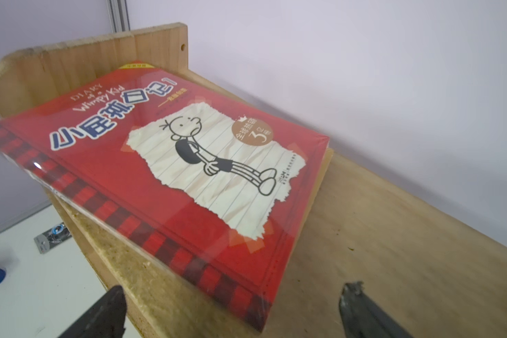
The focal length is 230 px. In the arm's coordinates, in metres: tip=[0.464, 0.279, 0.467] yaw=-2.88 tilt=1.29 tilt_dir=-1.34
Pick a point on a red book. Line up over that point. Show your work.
Red book: at (194, 173)
Where the gripper would land: (229, 306)
Offset right in the picture ≈ -0.024 m
Offset up in the picture ≈ 0.073 m
Picture right, in the arm's axes = (cos(yaw), sin(yaw)) = (cos(-2.88), sin(-2.88)) = (-0.966, -0.259)
Picture up, in the arm's axes = (-sin(yaw), cos(yaw)) = (0.259, -0.966)
Move = offset right × picture right + offset up × picture up = -0.024 × (-0.966, -0.259) + 0.073 × (0.259, -0.966) = (0.042, -0.064) m
New position = tip + move = (0.464, 0.279) + (0.042, -0.064) = (0.506, 0.215) m
Length of the move = √(0.042² + (-0.064)²) = 0.077 m
Lined up before the move (within 0.02 m)? 0.077 ≥ 0.02, so no
